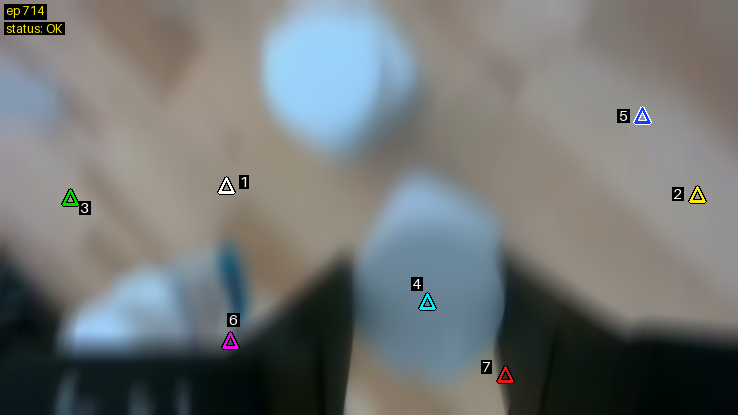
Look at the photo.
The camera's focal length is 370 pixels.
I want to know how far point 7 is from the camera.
8.1 cm

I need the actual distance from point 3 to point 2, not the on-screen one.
37.0 cm

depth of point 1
22.5 cm

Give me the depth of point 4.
8.9 cm

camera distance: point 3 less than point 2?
No

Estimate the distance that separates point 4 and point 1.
17.5 cm

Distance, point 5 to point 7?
14.6 cm

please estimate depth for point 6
21.7 cm

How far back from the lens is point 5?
16.5 cm

